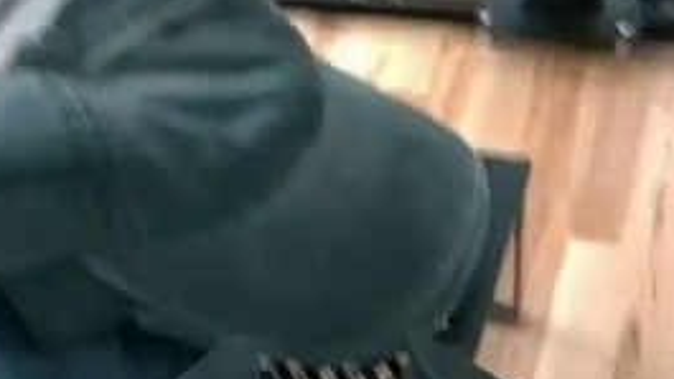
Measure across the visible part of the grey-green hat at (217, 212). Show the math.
Real size ~ 20.7 cm
Edge pixels: (21, 51), (384, 350)
Apparent size = sqrt((384 - 21)**2 + (350 - 51)**2) = 470 px
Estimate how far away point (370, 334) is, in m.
0.341
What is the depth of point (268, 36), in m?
0.350
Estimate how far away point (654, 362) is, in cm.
49.8
